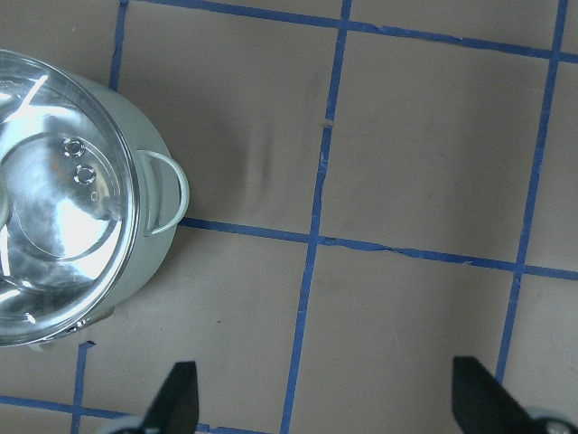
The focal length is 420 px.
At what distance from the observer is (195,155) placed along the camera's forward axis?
0.469 meters

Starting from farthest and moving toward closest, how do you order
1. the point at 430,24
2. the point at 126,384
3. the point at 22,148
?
the point at 126,384 → the point at 430,24 → the point at 22,148

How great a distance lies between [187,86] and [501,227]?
38.5cm

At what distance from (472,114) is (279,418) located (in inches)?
16.11

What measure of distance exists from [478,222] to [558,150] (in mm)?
119

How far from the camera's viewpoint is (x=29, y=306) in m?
0.394

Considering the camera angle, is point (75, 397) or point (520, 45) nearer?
point (520, 45)

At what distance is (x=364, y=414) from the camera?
0.488 m

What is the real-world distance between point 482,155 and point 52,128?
457 millimetres

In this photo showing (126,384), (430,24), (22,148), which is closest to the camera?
(22,148)

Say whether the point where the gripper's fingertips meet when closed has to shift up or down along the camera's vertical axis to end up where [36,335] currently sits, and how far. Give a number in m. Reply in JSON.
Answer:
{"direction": "down", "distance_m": 0.043}

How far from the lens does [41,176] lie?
0.433 m

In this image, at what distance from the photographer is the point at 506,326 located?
1.575 feet

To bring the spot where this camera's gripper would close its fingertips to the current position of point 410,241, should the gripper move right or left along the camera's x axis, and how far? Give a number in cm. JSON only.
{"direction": "right", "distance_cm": 12.3}

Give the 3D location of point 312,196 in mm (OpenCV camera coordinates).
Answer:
(24, -23, 472)

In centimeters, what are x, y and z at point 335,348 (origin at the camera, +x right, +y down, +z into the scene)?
(5.1, 15.1, 48.3)

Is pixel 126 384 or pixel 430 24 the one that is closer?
pixel 430 24

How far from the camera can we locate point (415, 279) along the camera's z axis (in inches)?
18.79

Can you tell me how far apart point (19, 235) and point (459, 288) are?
0.480 meters

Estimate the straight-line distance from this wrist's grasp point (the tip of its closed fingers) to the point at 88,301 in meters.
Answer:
0.265

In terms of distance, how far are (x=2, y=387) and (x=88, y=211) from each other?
250mm

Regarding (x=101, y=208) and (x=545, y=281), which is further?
(x=545, y=281)

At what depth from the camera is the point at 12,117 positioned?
409mm

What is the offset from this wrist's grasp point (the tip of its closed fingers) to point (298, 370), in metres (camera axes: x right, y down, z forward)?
(-0.003, 0.119, 0.325)

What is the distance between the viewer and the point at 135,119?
39.2cm

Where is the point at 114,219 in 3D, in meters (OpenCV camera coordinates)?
(-0.182, 0.002, 0.433)

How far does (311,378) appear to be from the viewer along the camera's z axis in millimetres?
486
